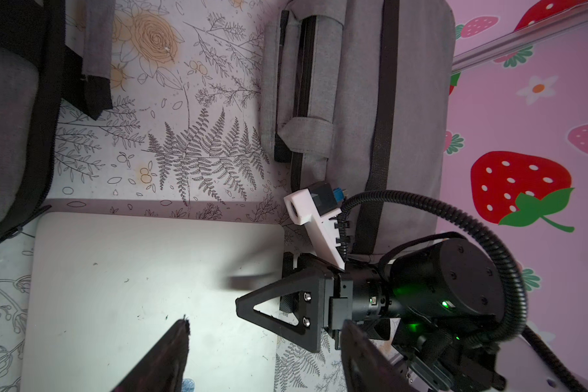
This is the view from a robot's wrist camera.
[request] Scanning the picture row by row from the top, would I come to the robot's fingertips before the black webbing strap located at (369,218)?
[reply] No.
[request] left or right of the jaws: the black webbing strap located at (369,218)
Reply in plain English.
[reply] To line up with the black webbing strap located at (369,218), the gripper must shift right.
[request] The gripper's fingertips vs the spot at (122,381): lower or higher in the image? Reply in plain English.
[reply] The gripper's fingertips are higher in the image.
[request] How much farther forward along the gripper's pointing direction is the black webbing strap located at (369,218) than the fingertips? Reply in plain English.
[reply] In the pointing direction, the distance still to close between the jaws and the black webbing strap located at (369,218) is 189 millimeters.
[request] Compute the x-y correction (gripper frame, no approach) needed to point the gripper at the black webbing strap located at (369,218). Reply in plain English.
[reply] Aligning the claw with the black webbing strap located at (369,218) in the gripper's frame takes 136 millimeters to the right and 63 millimeters down.
